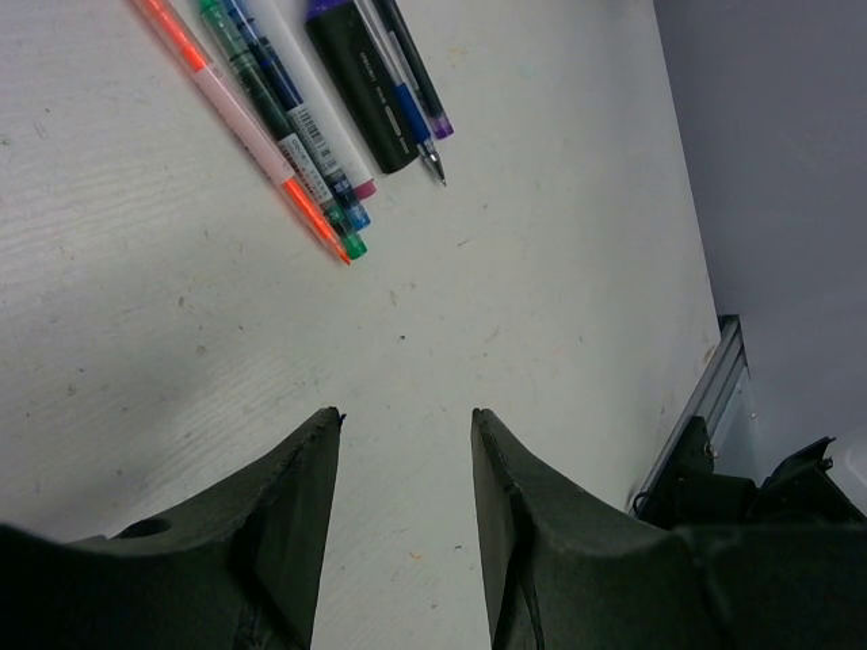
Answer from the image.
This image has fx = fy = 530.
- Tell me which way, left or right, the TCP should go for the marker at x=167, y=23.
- Left.
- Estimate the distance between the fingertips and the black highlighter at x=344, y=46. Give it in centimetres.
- 17.0 centimeters.
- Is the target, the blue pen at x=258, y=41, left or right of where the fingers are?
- Left.
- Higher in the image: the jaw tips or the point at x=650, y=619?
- The jaw tips.
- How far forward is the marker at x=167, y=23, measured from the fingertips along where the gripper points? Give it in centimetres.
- 12.1 centimeters.
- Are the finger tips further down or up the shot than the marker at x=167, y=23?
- Down.
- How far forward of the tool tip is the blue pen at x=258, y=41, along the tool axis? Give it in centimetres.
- 14.1 centimeters.
